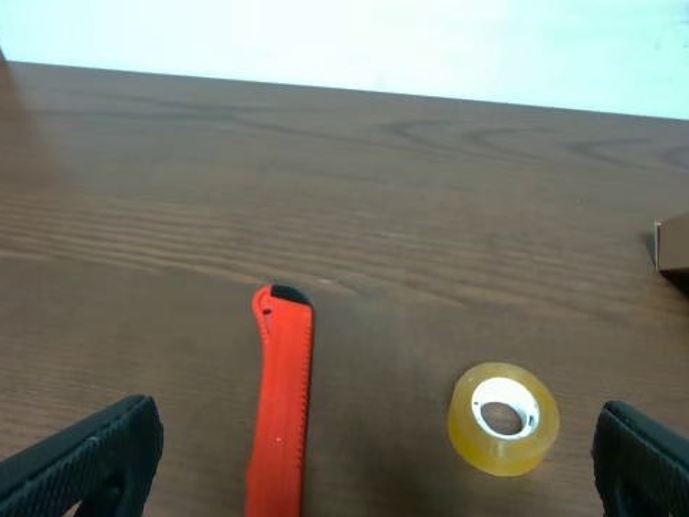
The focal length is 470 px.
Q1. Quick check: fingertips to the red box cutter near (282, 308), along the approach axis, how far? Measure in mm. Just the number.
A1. 170

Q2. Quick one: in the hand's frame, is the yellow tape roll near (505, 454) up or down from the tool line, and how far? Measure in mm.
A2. 110 down

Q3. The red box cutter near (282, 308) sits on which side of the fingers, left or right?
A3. left

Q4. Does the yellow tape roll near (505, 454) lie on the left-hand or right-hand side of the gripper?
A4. right

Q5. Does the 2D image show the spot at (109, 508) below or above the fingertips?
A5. Below

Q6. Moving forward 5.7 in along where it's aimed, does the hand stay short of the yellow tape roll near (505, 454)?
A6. No

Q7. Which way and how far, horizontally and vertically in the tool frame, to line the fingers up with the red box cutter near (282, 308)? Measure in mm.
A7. 55 left; 79 down

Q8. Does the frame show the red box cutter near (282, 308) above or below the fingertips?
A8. Above

